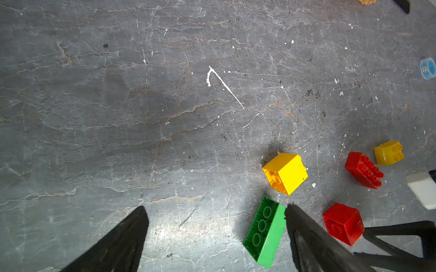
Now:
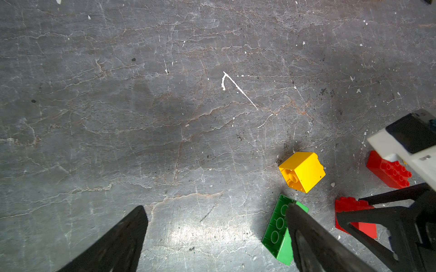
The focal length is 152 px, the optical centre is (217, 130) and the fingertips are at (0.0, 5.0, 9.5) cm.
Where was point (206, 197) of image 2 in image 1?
[186, 200]
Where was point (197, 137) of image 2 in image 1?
[179, 135]
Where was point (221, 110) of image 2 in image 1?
[205, 108]
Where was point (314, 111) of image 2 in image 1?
[299, 112]
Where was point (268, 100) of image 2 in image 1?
[255, 98]
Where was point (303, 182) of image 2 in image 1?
[286, 184]
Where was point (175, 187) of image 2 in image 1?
[152, 190]
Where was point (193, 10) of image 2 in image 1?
out of view
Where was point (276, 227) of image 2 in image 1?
[257, 229]
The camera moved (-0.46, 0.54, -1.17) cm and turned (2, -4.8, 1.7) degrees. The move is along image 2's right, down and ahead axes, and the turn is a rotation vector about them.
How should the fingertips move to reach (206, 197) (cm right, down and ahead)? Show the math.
In image 1: (186, 200)
Lens distortion: small
Without the rotation = (186, 200) rotated by (-2, 4.8, -1.7) degrees = (201, 206)
Disparity in y = 206 − 197 = 9 px, too small to triangulate
Depth by eye ≈ 18.4 cm
Right of the camera ≈ -1.3 cm
Down from the camera ≈ 7.7 cm
Offset = (right, down, depth) − fingertips = (-1.3, 7.7, 18.4) − (0.0, 5.0, 9.5) = (-1.3, 2.7, 8.9) cm
Between the fingers? no
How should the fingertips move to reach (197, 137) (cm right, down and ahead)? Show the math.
In image 1: (179, 135)
Lens distortion: small
Without the rotation = (179, 135) rotated by (-2, 4.8, -1.7) degrees = (192, 141)
Disparity in x = 192 − 197 = -5 px, too small to triangulate
Depth by eye ≈ 19.0 cm
Right of the camera = (x − centre x) × depth ÷ focal length = (197 − 217) × 19.0 ÷ 152 = -2.5 cm
Down from the camera = (y − centre y) × depth ÷ focal length = (137 − 130) × 19.0 ÷ 152 = 0.9 cm
Offset = (right, down, depth) − fingertips = (-2.5, 0.9, 19.0) − (0.0, 5.0, 9.5) = (-2.5, -4.1, 9.5) cm
Between the fingers? no
